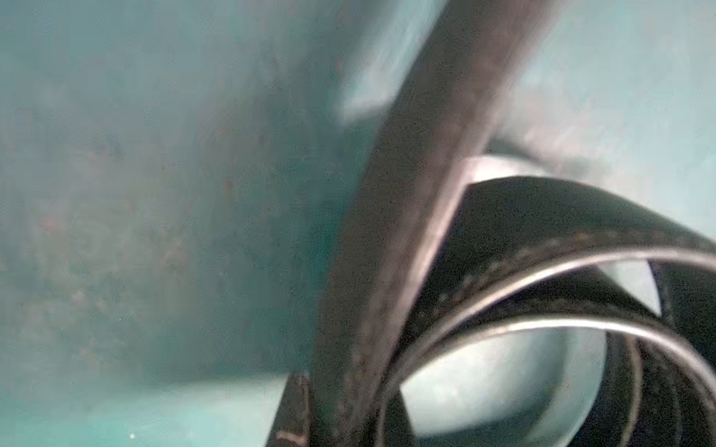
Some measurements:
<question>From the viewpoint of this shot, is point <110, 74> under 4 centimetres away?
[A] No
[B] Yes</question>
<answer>A</answer>
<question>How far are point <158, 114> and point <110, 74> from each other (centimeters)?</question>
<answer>1.3 centimetres</answer>
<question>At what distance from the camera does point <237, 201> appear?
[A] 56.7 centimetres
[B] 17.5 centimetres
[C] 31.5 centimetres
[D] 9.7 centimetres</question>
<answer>D</answer>
